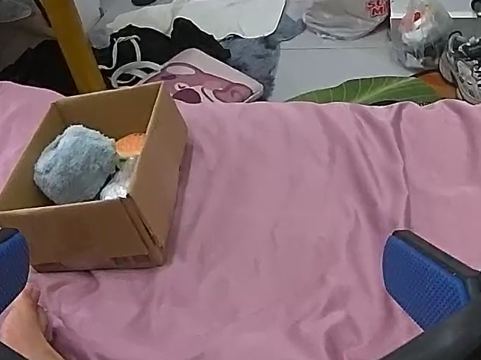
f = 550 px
[request] Would you say the box at pixel x=99, y=234 is wider than 0.3 m? Yes or no?
[reply] No.
[request] Would the box at pixel x=99, y=234 have to shift to the right or to the left to be centred horizontally in the shot?
[reply] right
